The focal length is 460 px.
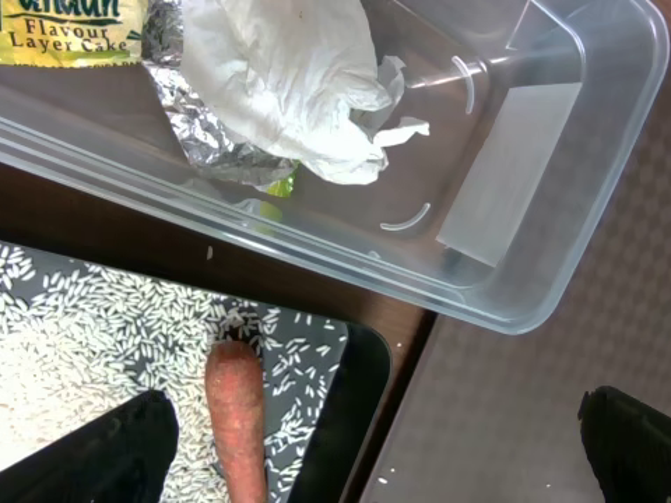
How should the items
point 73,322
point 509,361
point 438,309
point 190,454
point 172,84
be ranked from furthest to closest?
point 509,361, point 190,454, point 73,322, point 172,84, point 438,309

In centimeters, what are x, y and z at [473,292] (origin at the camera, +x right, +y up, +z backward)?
(5.8, -1.7, -18.6)

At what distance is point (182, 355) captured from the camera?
0.766 ft

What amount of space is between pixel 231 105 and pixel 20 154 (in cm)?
6.9

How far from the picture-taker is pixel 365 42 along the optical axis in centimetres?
15.3

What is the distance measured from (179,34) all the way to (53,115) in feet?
0.23

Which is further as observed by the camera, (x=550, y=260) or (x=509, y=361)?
(x=509, y=361)

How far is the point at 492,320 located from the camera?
0.539ft

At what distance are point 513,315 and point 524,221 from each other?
47 mm

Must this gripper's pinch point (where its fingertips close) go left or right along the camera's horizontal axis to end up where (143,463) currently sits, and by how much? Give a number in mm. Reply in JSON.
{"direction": "left", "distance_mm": 43}

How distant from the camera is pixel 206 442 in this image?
0.25 m

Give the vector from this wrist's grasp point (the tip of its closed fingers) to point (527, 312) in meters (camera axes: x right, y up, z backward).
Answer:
(0.067, 0.010, -0.076)

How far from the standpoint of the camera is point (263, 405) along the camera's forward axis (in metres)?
0.23

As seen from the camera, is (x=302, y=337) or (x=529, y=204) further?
(x=302, y=337)

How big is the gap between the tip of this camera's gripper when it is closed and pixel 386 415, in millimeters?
200

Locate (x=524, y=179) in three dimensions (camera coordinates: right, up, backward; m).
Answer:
(0.087, 0.033, -0.202)

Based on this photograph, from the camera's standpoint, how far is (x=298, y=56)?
15.4 centimetres

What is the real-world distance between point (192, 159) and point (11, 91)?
70 mm

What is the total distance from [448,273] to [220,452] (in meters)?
0.15

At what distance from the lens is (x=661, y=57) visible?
0.16 metres

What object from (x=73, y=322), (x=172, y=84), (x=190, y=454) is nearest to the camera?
(x=172, y=84)

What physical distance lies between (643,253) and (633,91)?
0.627ft

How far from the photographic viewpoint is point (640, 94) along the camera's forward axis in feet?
0.53

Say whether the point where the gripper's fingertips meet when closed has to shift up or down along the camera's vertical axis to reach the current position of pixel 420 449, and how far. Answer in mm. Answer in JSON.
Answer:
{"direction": "down", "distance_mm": 95}

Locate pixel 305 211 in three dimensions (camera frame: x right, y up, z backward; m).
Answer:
(-0.015, 0.020, -0.235)

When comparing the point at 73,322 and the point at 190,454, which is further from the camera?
the point at 190,454

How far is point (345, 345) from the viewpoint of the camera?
259 millimetres
